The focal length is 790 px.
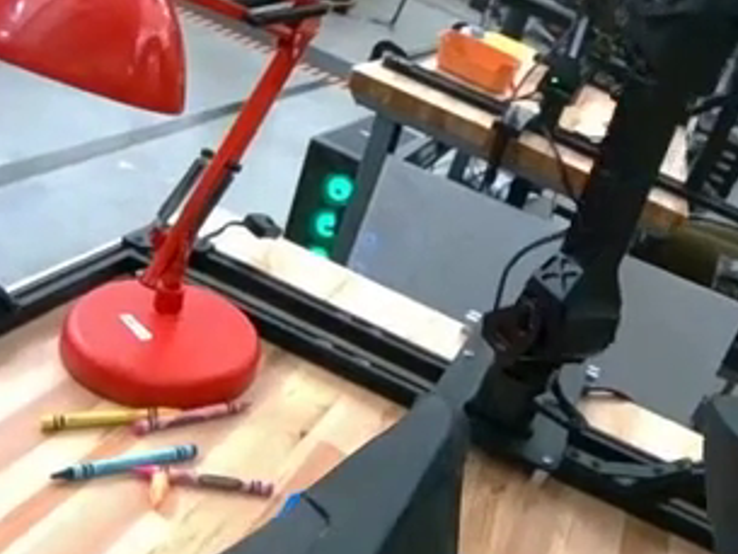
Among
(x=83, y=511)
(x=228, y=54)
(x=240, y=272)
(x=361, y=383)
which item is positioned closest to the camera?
(x=83, y=511)

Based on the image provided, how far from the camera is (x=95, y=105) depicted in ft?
11.605

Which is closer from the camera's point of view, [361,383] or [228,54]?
[361,383]

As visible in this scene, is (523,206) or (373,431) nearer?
(373,431)

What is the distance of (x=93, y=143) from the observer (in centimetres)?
320.9

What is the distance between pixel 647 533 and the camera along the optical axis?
2.087 feet

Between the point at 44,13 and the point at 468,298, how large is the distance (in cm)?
143.1

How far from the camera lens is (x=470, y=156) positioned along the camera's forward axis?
5.598 ft

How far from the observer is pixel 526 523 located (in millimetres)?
610

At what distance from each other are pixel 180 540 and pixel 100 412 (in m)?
0.126

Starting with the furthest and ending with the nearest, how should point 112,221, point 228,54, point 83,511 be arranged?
point 228,54 > point 112,221 > point 83,511

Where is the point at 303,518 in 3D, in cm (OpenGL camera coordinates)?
(-0.5, -2.1, -7.0)

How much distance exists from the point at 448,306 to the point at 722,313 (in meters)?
0.595

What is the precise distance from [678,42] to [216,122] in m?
3.403

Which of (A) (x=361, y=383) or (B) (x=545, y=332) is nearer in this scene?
(B) (x=545, y=332)

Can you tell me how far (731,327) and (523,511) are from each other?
1158mm

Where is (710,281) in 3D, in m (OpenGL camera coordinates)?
(0.808, -0.010, -1.753)

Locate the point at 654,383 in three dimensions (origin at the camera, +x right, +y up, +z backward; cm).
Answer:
(63.6, -23.8, -166.5)

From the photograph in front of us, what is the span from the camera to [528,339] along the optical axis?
627 mm

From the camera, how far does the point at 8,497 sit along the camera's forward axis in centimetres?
51.8

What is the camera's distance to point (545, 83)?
1716 millimetres

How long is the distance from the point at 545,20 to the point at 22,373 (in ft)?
9.062

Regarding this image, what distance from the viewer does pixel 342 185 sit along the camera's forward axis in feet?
7.319
